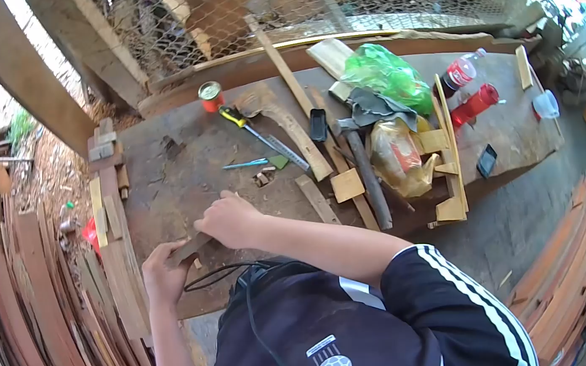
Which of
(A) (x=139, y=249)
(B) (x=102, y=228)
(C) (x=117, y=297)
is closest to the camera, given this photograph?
(C) (x=117, y=297)

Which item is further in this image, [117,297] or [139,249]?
[139,249]

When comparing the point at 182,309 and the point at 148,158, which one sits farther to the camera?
the point at 148,158

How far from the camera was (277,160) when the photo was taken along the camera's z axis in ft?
2.62

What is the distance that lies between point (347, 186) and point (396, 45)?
0.79m

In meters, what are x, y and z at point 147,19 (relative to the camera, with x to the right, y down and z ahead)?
(-0.771, -0.910, 1.037)

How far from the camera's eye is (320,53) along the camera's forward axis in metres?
0.88

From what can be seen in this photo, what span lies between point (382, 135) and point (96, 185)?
93.4 centimetres

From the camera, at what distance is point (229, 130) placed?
2.673 feet

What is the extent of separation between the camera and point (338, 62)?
34.68 inches

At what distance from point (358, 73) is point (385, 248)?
68.4 cm

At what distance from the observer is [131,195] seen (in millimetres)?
742

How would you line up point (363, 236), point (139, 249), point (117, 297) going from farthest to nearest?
point (139, 249) → point (117, 297) → point (363, 236)

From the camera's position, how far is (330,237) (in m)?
0.38

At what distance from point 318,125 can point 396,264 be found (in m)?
0.57

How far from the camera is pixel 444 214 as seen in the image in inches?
28.98

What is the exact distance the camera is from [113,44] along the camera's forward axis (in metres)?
0.66

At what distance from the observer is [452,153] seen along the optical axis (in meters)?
0.80

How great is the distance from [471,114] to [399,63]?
34.4 cm

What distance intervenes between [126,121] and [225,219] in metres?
1.37

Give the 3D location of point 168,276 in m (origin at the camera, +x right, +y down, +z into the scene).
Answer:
(-0.220, 0.165, 0.401)

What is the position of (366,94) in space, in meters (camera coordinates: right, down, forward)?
(0.247, -0.297, 0.804)

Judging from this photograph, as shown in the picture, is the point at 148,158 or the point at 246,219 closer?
the point at 246,219
